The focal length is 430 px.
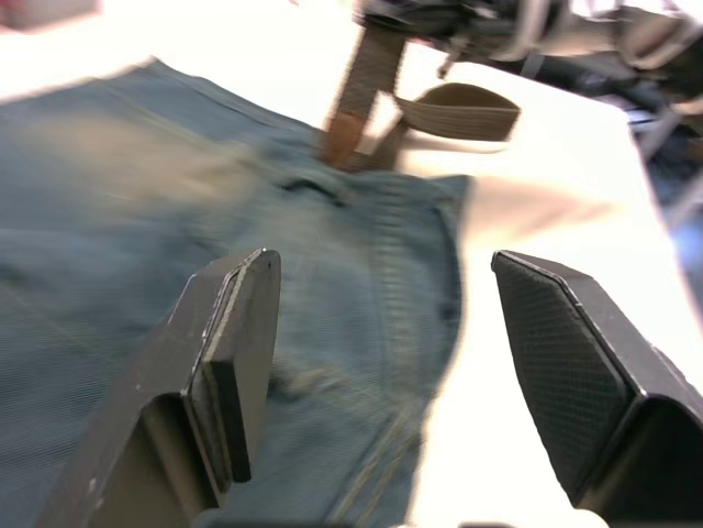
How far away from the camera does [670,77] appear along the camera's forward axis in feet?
1.006

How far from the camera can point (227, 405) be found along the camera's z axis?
0.200 feet

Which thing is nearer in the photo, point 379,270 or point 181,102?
point 379,270

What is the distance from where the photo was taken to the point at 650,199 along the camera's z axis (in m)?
0.402

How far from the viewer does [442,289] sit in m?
0.254

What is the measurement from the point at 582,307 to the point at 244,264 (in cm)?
5.6

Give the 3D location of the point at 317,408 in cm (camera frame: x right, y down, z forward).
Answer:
(-1.3, 6.1, 18.0)

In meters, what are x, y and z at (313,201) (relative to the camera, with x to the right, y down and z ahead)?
(-0.023, -0.039, 0.285)

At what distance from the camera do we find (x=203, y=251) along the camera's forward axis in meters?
0.237

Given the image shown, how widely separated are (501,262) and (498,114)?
0.339 metres

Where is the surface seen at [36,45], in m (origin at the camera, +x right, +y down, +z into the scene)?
(-0.282, -0.194, 0.393)

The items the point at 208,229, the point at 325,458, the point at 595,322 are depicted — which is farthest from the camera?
the point at 208,229

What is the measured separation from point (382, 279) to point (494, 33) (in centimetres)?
18.1

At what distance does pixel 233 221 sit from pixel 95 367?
0.110m

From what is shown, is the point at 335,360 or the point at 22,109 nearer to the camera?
the point at 335,360

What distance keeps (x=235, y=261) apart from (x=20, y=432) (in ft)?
0.458

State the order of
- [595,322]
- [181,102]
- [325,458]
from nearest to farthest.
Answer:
[595,322] < [325,458] < [181,102]

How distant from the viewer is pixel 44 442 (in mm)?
155

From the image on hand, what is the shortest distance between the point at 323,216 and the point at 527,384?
20.6 centimetres

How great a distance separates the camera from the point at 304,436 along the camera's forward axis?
17.0 cm

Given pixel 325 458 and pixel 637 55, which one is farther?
pixel 637 55

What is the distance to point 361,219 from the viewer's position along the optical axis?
0.927ft

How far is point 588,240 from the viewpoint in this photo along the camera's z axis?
0.332 m
